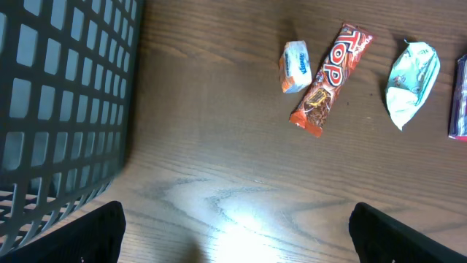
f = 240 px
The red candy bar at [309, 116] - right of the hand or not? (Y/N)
Y
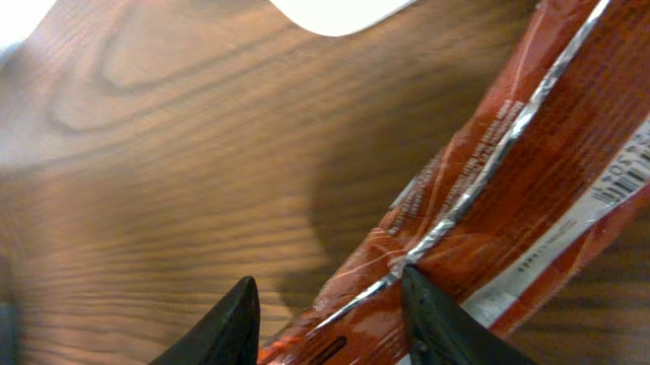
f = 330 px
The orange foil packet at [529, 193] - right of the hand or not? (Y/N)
Y
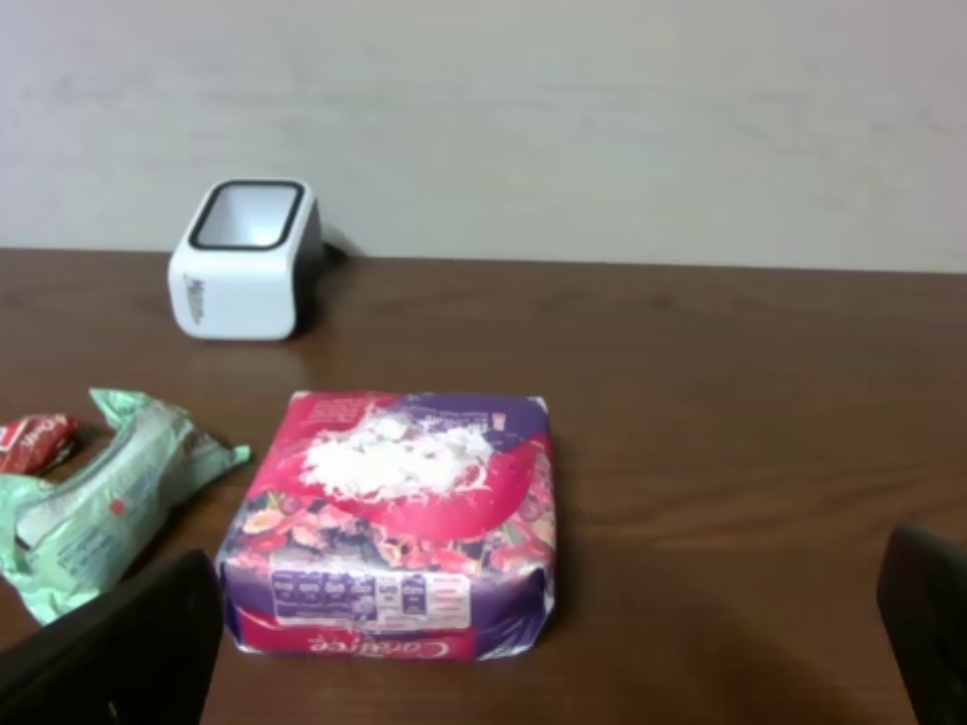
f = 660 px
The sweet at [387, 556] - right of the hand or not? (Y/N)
N
